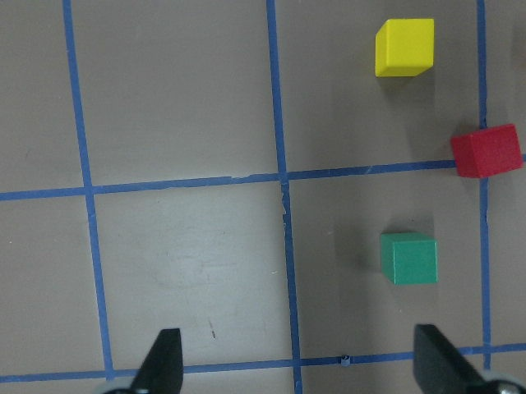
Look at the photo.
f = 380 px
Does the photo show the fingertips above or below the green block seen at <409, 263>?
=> below
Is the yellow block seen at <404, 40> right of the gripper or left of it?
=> right
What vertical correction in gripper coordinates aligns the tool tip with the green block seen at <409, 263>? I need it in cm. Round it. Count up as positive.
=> -4
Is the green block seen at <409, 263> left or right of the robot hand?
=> right
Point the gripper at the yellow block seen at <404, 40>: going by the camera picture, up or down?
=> up
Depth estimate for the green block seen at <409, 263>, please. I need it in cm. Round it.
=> 42
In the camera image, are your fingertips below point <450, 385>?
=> no
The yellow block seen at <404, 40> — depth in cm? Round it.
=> 40
